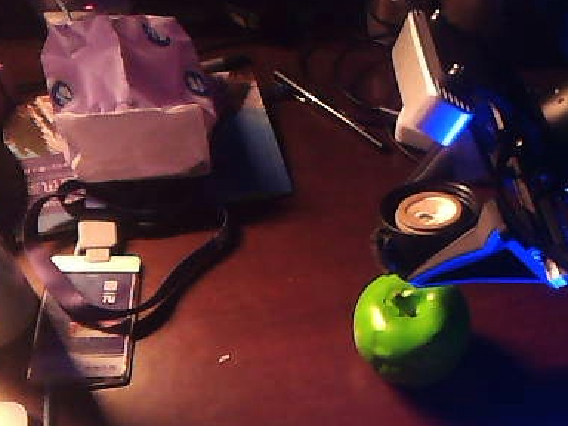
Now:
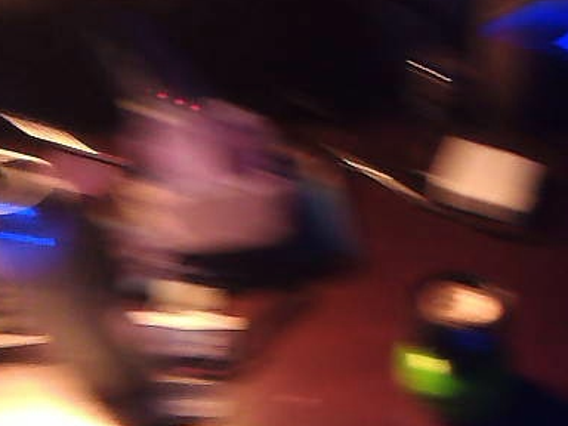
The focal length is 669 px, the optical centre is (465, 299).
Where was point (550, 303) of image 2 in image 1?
hidden
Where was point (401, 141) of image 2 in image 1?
[346, 68]
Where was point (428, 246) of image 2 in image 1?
[374, 188]
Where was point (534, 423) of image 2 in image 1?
[488, 389]
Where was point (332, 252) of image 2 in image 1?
[263, 190]
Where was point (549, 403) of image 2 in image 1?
[505, 366]
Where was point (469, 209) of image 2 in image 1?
[421, 149]
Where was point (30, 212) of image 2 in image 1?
out of view
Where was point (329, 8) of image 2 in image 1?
out of view
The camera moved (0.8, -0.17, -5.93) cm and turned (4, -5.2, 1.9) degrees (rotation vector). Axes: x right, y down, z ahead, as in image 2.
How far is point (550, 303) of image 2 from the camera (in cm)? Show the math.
In image 1: hidden, so can't triangulate
Estimated depth ≈ 61.9 cm
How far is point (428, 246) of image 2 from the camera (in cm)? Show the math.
In image 1: (374, 188)
Lens distortion: small
With the camera's turn undone = (374, 188) rotated by (-4, 5.2, -1.9) degrees = (433, 238)
Parallax in y = 238 - 246 = -8 px, too small to triangulate
Estimated depth ≈ 65.5 cm
